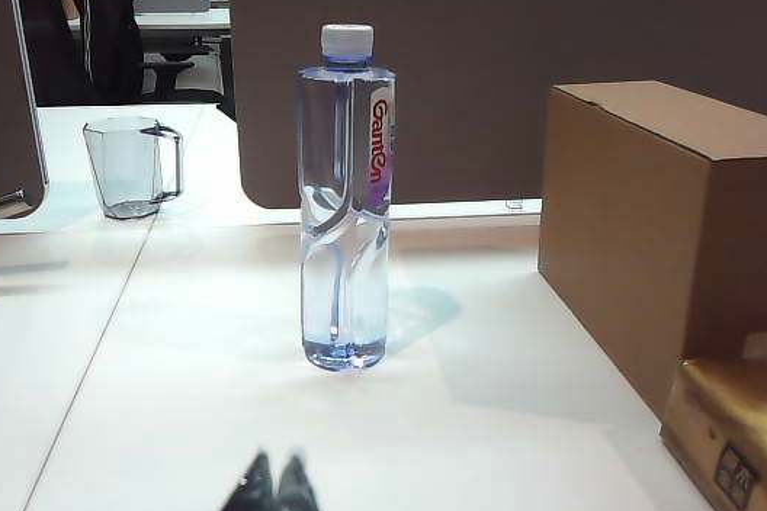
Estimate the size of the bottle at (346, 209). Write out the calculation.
Physical size ≈ 23.4 cm
Opposite edges: (346, 25), (346, 369)
Size in the image = 369 - 25 = 344 px
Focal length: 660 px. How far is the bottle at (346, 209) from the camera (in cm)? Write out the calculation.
Distance = focal length × physical size / size in the image = 660 × 23.4 / 344 = 44.9 cm
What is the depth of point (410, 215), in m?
0.764
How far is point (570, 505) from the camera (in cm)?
34.9
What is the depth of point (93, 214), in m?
0.773
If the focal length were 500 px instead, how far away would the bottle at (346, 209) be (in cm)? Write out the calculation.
Distance = focal length × physical size / size in the image = 500 × 23.4 / 344 = 34.0 cm
